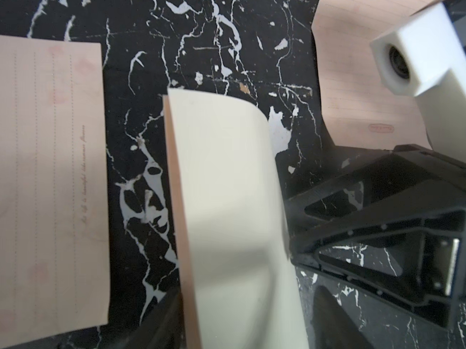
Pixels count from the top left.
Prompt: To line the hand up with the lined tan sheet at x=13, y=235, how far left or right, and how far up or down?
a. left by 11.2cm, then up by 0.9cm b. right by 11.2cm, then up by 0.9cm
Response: a. left by 11.2cm, then up by 0.9cm

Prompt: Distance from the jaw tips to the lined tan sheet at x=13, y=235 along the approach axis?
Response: 2.4cm

